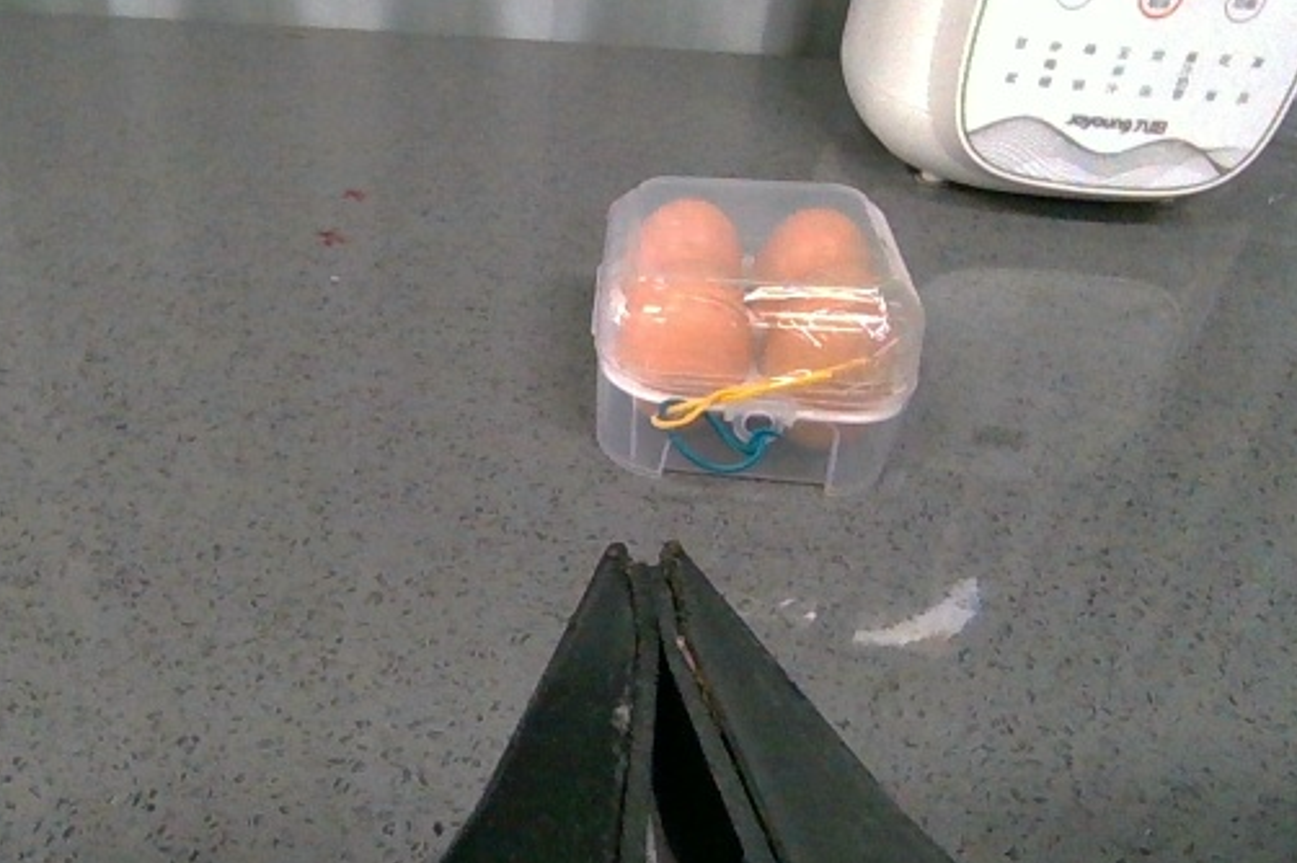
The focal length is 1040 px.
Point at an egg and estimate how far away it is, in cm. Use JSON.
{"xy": [688, 239], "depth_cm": 34.6}
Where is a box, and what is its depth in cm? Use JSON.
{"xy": [758, 308], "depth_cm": 31.6}
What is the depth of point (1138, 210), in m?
0.533
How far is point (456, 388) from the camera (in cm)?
36.6
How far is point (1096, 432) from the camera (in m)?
0.365
